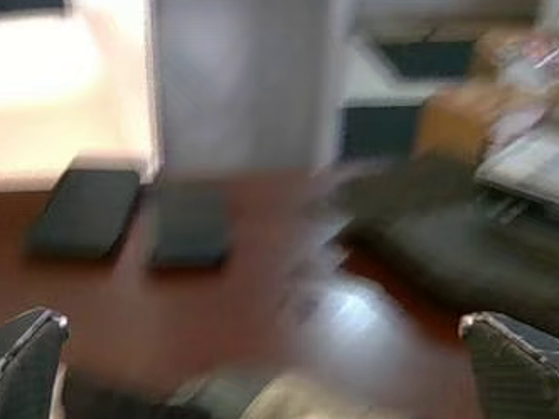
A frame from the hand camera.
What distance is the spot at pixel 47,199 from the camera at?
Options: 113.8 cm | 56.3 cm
56.3 cm
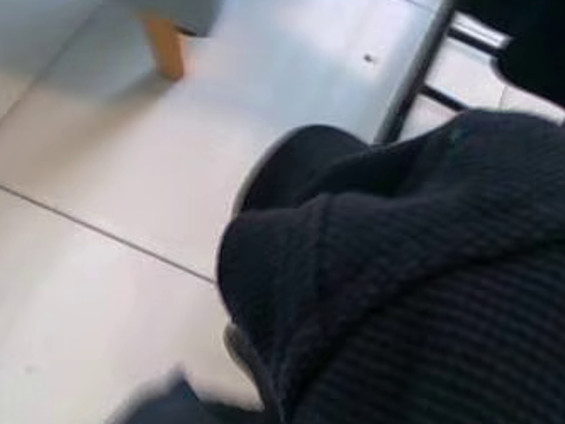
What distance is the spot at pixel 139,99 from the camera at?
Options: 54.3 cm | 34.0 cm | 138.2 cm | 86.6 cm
86.6 cm
